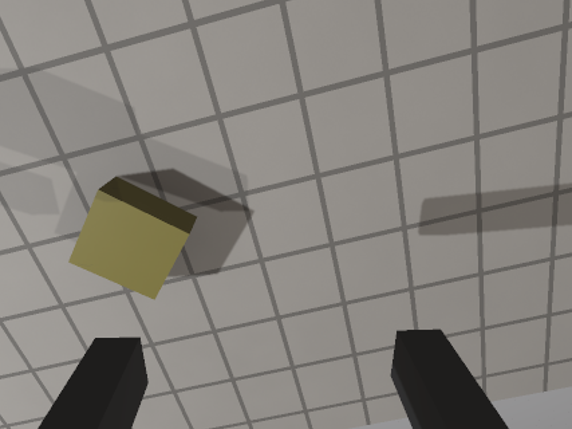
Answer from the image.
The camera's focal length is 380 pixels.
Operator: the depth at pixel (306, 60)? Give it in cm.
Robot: Around 15.0 centimetres.
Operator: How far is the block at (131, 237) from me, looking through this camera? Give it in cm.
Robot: Around 15.3 centimetres.
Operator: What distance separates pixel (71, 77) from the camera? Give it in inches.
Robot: Around 5.8 inches.
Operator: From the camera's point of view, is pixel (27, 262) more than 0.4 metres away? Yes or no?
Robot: No.
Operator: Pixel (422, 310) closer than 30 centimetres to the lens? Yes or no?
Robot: Yes.
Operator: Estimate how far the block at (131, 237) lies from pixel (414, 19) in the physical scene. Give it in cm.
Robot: Around 14.0 centimetres.
